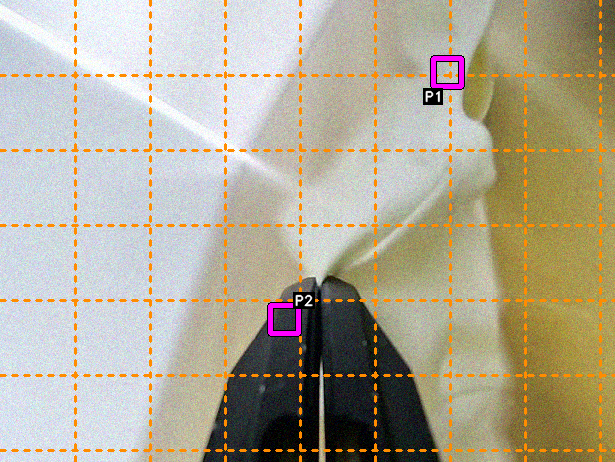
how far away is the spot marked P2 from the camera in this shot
7.3 centimeters.
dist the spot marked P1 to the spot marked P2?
22.3 centimeters.
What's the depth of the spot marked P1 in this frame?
20.8 centimeters.
